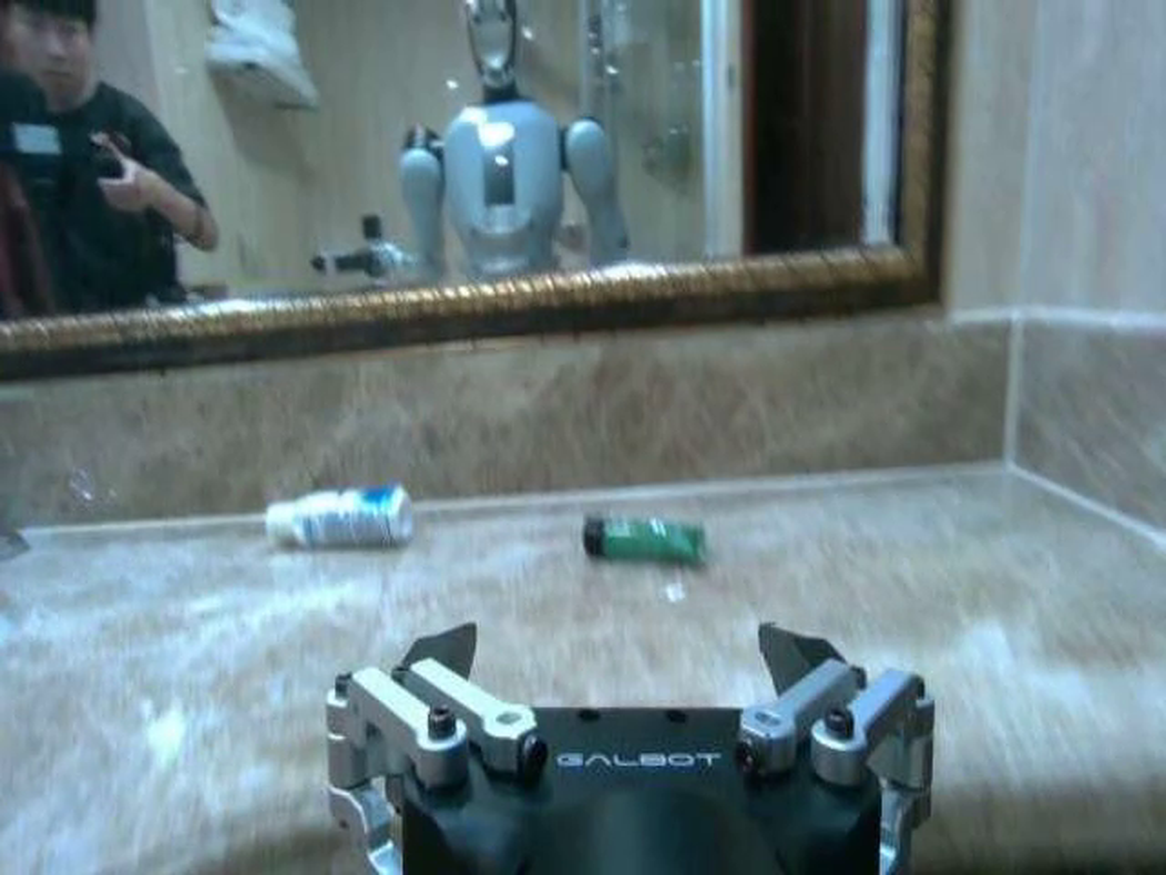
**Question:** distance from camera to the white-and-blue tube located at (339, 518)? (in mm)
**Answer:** Approx. 553 millimetres.

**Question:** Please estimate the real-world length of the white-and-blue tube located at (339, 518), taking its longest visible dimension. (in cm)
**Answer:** Approx. 14.7 centimetres.

